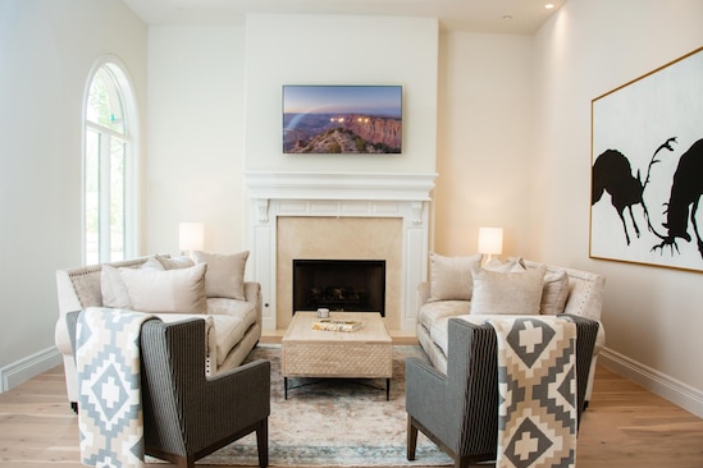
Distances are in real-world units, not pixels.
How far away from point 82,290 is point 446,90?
176 inches

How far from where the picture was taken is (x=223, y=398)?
1976 mm

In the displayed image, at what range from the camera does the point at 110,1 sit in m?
4.81

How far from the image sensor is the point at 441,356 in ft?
10.8

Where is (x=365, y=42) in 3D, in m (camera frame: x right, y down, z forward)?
(0.16, -2.16, 5.25)

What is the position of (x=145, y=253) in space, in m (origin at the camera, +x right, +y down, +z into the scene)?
(-2.53, 0.25, 5.63)

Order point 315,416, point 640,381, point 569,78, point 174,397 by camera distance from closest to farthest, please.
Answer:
point 174,397 < point 315,416 < point 640,381 < point 569,78

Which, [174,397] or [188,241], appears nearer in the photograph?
[174,397]

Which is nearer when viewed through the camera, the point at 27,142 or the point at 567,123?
the point at 27,142

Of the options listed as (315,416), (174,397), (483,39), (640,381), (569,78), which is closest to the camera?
(174,397)

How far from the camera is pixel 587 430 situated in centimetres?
270

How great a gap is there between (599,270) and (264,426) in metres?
3.36

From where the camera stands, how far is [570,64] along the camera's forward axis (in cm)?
474

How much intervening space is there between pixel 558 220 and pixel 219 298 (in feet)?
11.8

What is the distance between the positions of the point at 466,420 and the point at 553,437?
392 mm

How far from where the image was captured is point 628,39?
12.5 feet

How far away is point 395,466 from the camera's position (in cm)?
225

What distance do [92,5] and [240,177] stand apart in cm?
220

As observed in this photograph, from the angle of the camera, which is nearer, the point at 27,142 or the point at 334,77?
the point at 27,142

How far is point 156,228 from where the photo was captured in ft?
18.6

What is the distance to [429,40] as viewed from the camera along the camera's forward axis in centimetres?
526

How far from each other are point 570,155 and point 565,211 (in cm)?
58

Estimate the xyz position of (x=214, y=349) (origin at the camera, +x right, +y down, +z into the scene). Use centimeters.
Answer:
(-82, 69, 272)
